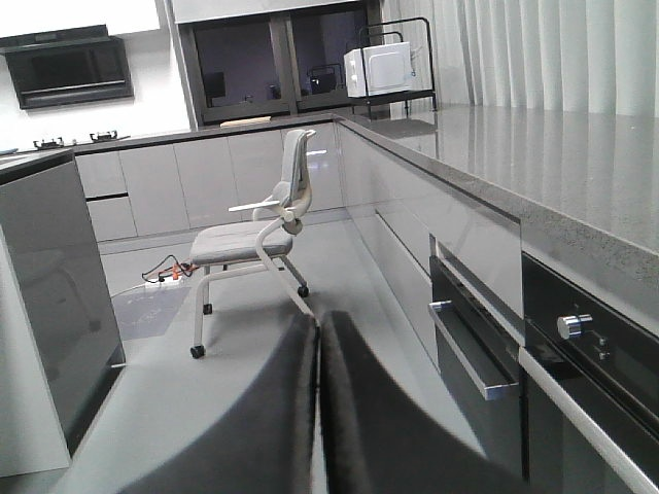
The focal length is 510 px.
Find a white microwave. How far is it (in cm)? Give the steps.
Location: (389, 74)
Opposite edges: (375, 46), (382, 93)
Apparent span = √((382 − 375)² + (93 − 46)²) = 48 px
Real span ≈ 24.2 cm
Depth = focal length × real span ÷ apparent span = 510 × 24.2 ÷ 48 = 257.1 cm
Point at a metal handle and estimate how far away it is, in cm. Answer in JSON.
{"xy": [616, 458], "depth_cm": 59.1}
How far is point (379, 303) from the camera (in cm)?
223.3
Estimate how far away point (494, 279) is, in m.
0.941
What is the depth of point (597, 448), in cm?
63.2
